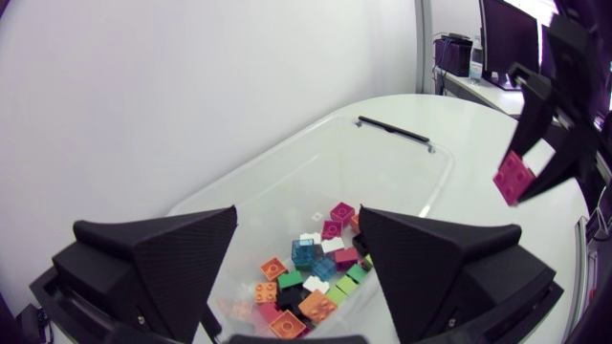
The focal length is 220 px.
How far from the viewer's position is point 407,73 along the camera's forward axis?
1.132 m

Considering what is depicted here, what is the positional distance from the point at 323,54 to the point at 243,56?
0.290 metres

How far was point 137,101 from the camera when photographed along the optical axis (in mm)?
340

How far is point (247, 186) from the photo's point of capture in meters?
0.248

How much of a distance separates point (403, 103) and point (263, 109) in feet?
1.720

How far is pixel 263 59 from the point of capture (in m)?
0.517

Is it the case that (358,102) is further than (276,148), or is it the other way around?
(358,102)

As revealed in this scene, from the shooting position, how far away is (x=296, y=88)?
621 mm

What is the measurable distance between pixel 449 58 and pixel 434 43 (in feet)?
0.683

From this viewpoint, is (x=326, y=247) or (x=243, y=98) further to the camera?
(x=243, y=98)

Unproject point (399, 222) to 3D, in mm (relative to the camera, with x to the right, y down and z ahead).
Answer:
(36, 24, 69)

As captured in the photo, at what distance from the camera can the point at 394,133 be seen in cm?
25.2

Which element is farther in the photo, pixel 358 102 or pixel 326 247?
pixel 358 102

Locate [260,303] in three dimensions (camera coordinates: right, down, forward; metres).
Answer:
(-0.050, 0.200, 0.242)

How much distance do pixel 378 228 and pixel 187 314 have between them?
85 millimetres

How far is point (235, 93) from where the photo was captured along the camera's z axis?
49.9 cm

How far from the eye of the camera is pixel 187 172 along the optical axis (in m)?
0.474
